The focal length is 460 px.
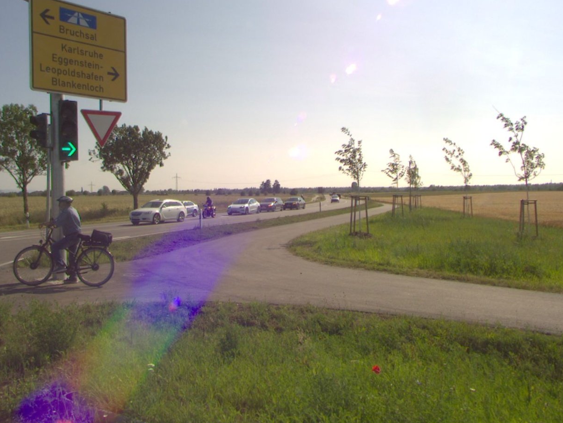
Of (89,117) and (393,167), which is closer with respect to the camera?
(89,117)

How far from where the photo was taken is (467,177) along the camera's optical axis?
123 feet

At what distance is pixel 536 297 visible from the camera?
9078 mm

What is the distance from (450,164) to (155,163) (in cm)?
2895

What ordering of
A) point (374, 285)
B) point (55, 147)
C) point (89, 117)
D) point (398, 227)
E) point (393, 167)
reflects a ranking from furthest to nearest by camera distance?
point (393, 167) → point (398, 227) → point (55, 147) → point (374, 285) → point (89, 117)

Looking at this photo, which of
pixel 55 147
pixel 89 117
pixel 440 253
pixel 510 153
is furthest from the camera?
pixel 510 153

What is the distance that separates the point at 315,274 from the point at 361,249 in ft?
18.0

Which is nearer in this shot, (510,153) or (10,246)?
(10,246)

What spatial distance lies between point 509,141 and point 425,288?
1564cm

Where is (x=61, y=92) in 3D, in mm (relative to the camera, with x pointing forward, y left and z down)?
(8385, 4260, -2211)

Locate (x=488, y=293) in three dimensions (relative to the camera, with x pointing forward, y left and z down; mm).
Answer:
(9250, -3929, 1506)

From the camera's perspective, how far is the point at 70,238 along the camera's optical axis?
326 inches

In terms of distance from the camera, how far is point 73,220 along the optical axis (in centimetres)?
827

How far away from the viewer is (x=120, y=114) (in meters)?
9.26

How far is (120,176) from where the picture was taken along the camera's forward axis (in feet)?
159

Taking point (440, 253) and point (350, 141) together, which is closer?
point (440, 253)

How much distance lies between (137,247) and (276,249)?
4.88 m

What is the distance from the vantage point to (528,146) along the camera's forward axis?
21696 millimetres

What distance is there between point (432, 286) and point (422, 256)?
3.14 metres

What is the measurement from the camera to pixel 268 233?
22.6 meters

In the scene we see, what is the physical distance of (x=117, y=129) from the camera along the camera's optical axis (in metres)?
9.54

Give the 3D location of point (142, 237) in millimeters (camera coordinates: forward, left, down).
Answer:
(18062, 5665, 1010)

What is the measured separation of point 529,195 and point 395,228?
6.43m
